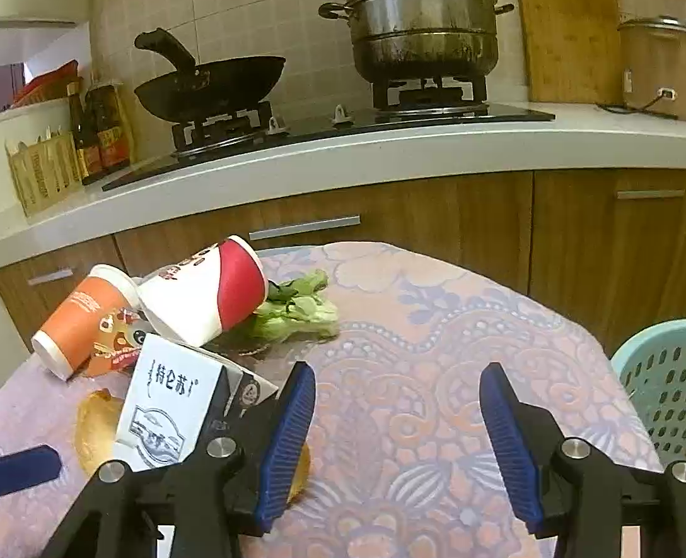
lens-to-wok at (213, 84) distance: 57.6 centimetres
estimated 3D distance, the carton at (169, 413) to the wok at (213, 84): 60.1 centimetres
estimated 3D distance, the surface at (637, 221) to the paper cup at (207, 293): 57.6 centimetres
distance between the steamer pot at (421, 15) and the bare tablecloth at (434, 501): 66.1 centimetres
the carton at (169, 413) observed depth: 13.4 centimetres
the steamer pot at (421, 15)-the white counter at (339, 160) closer to camera: the white counter
est. distance the surface at (294, 356) to the surface at (473, 262): 31.6 centimetres
